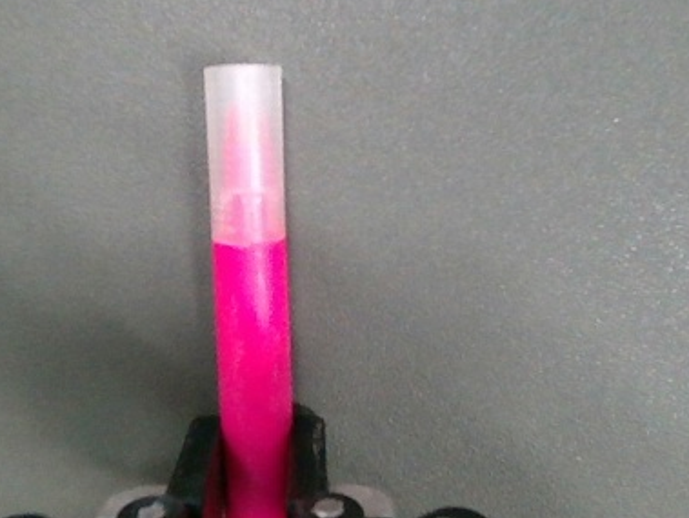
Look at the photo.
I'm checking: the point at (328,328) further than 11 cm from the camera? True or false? True.
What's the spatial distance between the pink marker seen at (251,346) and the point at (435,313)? 4.1 cm.
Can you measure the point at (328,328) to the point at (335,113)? 4.7 cm.
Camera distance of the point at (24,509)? 16.1 cm.
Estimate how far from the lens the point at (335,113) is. 14.7 cm.
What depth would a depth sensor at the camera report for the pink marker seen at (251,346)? 14.4 cm.
